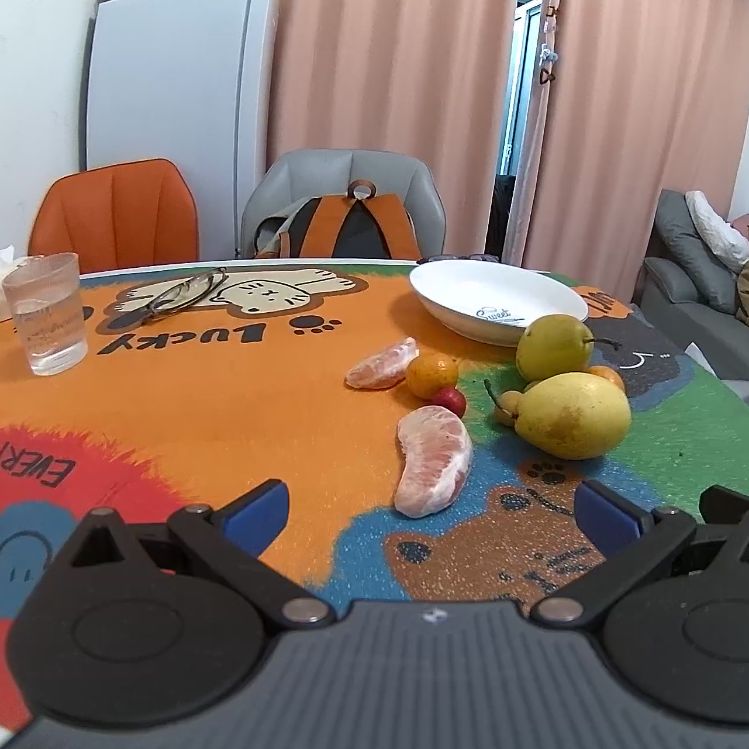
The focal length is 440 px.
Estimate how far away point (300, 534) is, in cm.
21.8
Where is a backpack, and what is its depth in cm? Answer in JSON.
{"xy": [351, 226], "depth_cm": 86.5}
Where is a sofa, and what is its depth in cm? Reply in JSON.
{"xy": [731, 293], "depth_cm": 173.6}
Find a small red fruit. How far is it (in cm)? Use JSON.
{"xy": [451, 400], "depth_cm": 31.0}
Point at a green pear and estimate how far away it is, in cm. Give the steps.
Location: (552, 347)
Endpoints: (515, 354), (594, 336)
Apparent size = √((594 − 515)² + (354 − 336)²) = 81 px
Actual size ≈ 6.7 cm
Distance from the camera = focal length × actual size ÷ apparent size = 440 × 6.7 ÷ 81 = 36.4 cm
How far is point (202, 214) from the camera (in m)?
1.018
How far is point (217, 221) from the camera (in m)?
1.041
